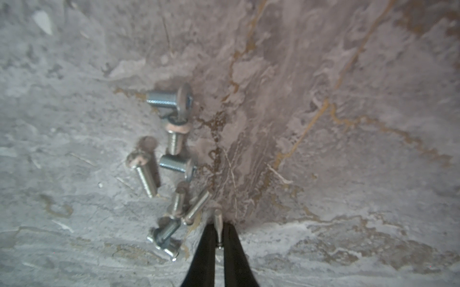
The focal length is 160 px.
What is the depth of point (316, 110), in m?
0.066
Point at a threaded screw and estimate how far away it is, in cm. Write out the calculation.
Position in the image: (218, 212)
Edges: (217, 208), (220, 248)
Size in the image = √((220 - 217)² + (248 - 208)²) = 40 px
True size ≈ 2.1 cm
Distance = focal length × true size / size in the image = 160 × 2.1 / 40 = 8.4 cm
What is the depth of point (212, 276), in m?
0.066
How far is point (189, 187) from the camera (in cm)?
8.3
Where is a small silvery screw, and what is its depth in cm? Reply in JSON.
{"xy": [138, 158], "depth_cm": 6.9}
